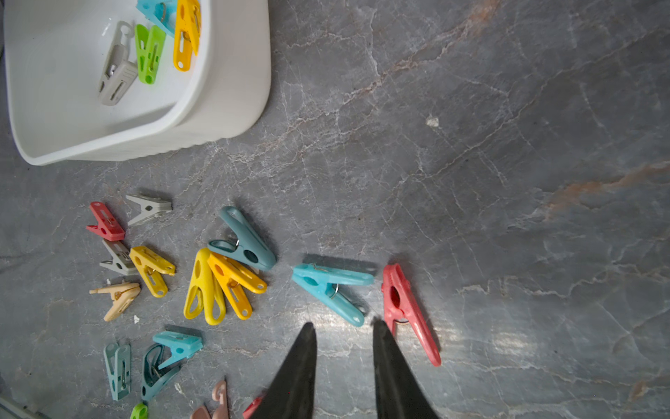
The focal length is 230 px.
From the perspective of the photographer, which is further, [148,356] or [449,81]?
[148,356]

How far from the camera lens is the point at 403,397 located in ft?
0.205

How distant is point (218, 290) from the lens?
0.200 metres

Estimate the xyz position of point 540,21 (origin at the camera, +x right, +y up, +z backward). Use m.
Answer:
(0.099, 0.084, -0.116)

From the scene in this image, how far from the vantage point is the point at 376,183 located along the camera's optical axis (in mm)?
150

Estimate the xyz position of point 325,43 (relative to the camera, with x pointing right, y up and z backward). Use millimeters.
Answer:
(-10, 102, -161)

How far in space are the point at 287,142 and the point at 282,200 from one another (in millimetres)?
41

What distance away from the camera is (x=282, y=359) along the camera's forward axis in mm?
182

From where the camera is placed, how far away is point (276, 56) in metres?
0.176

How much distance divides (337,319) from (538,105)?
16.2 centimetres

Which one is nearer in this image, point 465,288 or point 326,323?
point 465,288

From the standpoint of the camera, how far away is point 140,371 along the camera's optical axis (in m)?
0.258

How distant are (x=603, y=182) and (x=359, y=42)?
146 mm

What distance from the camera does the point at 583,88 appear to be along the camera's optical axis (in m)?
0.110

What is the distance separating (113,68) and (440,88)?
31.4 centimetres

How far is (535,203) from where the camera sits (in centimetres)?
11.8

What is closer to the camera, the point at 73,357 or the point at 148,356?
the point at 148,356
